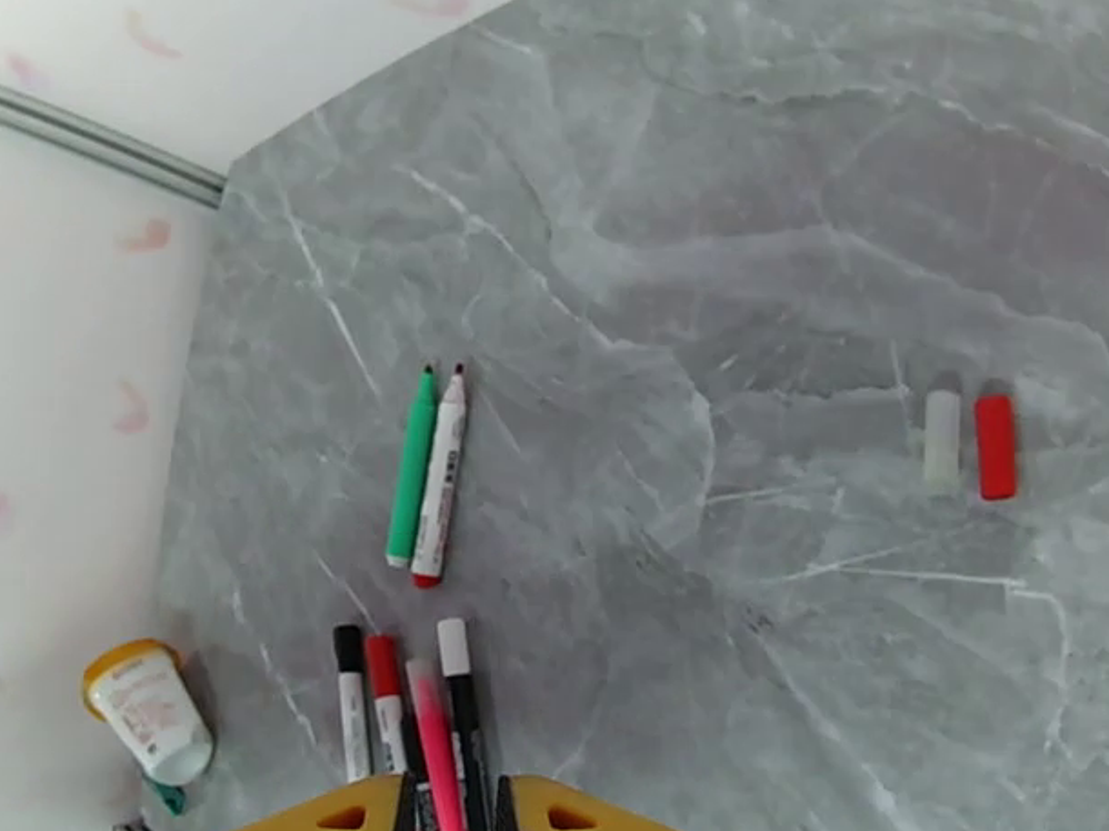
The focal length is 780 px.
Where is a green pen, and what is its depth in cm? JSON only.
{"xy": [424, 408], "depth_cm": 46.6}
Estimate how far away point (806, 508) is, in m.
0.300
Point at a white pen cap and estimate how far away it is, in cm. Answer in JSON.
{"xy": [449, 631], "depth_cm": 41.0}
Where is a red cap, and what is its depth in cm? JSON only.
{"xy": [379, 646], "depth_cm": 44.7}
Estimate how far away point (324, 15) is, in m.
0.550
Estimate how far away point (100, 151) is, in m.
0.718
